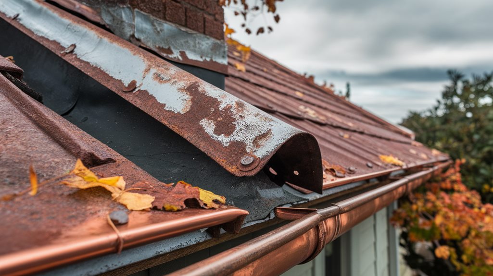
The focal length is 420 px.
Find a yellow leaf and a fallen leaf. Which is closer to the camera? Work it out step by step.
Yellow leaf: pixel (91, 184), depth: about 55.0 cm
Fallen leaf: pixel (186, 198), depth: about 61.0 cm
Depths: 55.0 < 61.0
Closer to the camera: yellow leaf
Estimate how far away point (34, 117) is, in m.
0.65
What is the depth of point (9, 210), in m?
0.47
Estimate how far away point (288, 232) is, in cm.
66.2
